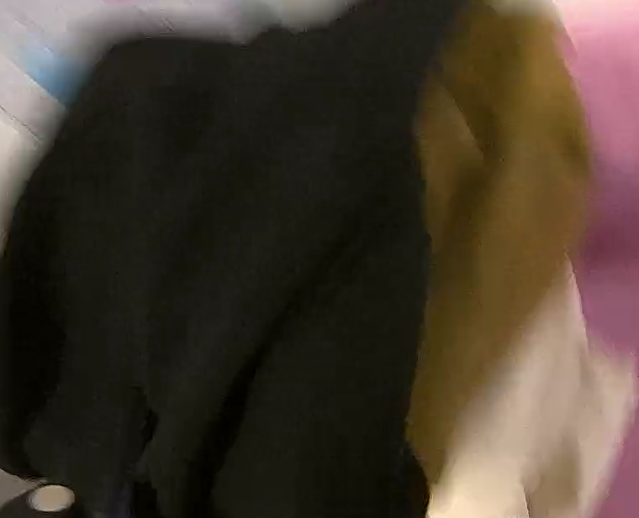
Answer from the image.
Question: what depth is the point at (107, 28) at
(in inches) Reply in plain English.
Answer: Along the camera's viewing axis, the point at (107, 28) is 14.9 in out.

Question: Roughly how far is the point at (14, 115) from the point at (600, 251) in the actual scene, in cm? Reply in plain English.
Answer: In the real scene, the point at (14, 115) and the point at (600, 251) are separated by 67.9 cm, point to point.

